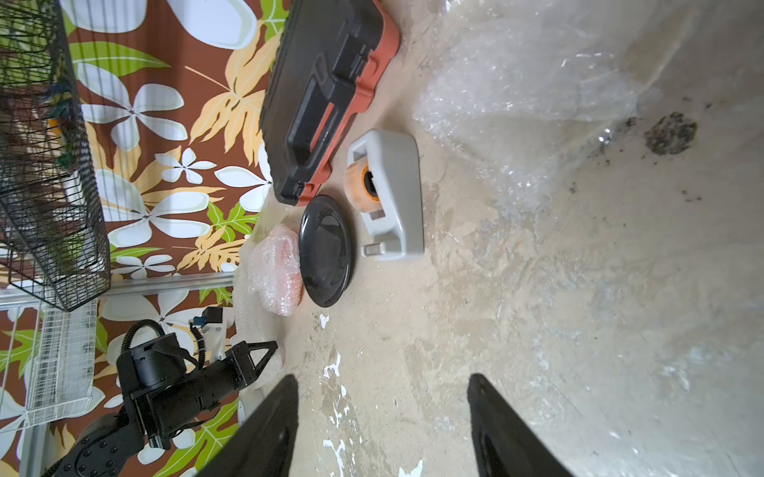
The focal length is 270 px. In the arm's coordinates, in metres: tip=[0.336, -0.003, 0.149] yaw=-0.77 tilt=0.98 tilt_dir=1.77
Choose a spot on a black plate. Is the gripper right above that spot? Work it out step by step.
Black plate: pixel (324, 232)
Spot straight below the gripper: (539, 321)
Error right in the picture ≈ -0.285 m
Error up in the picture ≈ 0.065 m
Picture right, in the arm's axes = (cos(yaw), sin(yaw)) = (cos(-0.77), sin(-0.77)) = (0.718, -0.696)
Picture up, in the arm's axes = (-sin(yaw), cos(yaw)) = (0.696, 0.718)
Move = error right * picture right + error up * picture up = -0.285 * (0.718, -0.696) + 0.065 * (0.696, 0.718) = (-0.159, 0.245) m
Goal = tip + move = (0.336, -0.003) + (-0.159, 0.245) = (0.177, 0.242) m
Distance to move = sqrt((-0.159)^2 + 0.245^2) = 0.292 m
Lined up (within 0.02 m)? 0.292 >= 0.02, so no
